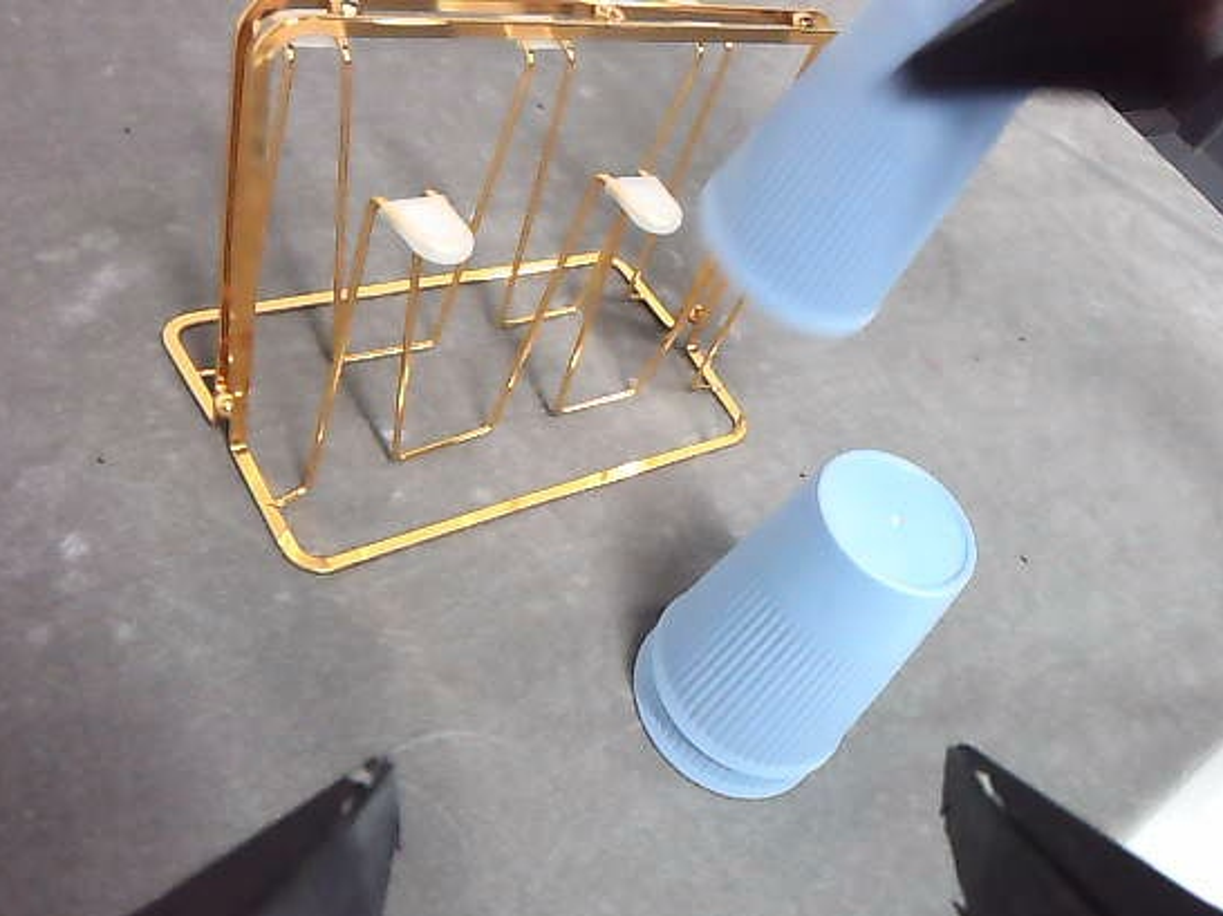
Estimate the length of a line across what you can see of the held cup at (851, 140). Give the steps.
Real size ≈ 5.6 cm
Endpoints: (789, 91), (944, 213)
Size in pixels = sqrt((944 - 789)^2 + (213 - 91)^2) = 197 px
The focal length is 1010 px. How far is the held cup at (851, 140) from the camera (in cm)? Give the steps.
Distance from the camera = focal length * real size / size in pixels = 1010 * 5.6 / 197 = 28.7 cm
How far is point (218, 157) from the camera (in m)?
0.470
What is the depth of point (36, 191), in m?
0.418
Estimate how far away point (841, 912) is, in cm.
37.6
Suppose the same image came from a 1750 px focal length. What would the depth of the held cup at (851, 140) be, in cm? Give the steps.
Distance from the camera = focal length * real size / size in pixels = 1750 * 5.6 / 197 = 49.7 cm
